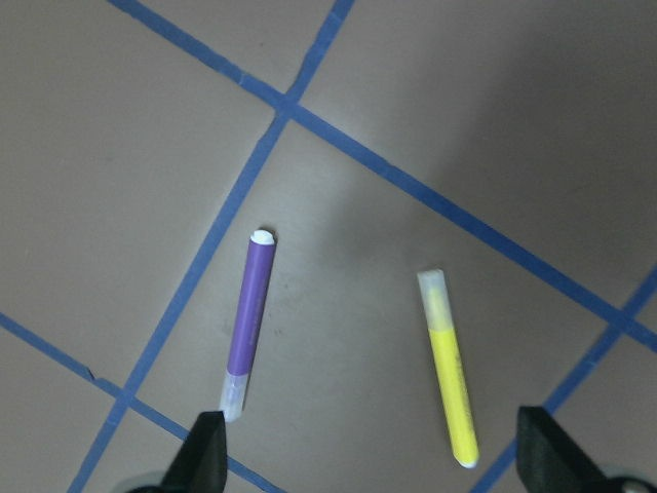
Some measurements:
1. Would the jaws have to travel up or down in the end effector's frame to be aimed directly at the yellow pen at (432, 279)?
up
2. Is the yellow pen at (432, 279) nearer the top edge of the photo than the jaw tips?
Yep
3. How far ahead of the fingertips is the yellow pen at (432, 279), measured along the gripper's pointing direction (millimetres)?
138
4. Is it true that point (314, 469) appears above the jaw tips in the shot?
Nope
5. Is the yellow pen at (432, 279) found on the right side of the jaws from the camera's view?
Yep
